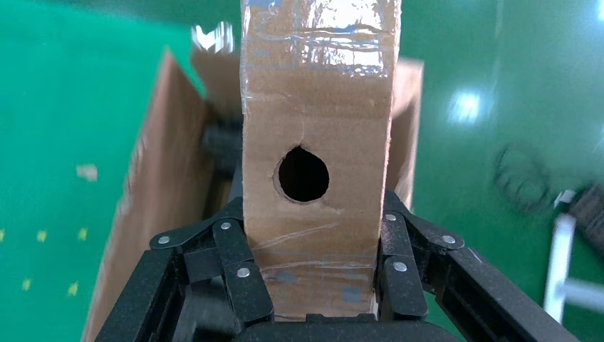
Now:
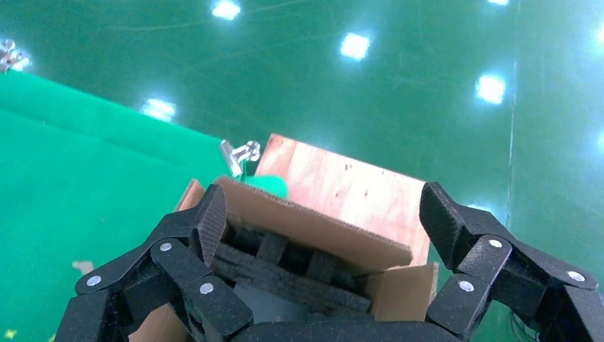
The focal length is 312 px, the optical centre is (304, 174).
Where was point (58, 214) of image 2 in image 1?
[51, 124]
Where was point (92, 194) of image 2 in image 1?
[81, 102]
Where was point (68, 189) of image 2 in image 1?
[54, 99]
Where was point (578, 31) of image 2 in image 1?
out of view
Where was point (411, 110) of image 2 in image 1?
out of view
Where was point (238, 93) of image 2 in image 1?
out of view
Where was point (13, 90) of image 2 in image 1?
out of view
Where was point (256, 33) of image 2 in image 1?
out of view
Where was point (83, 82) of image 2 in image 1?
out of view
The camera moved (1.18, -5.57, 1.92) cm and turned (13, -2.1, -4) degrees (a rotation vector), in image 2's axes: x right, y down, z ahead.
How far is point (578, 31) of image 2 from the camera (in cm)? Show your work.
Match in image 1: out of view, so can't triangulate
Depth by eye ~ 67.4 cm
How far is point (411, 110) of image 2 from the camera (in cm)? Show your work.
Match in image 1: out of view, so can't triangulate
Depth by eye ~ 59.0 cm
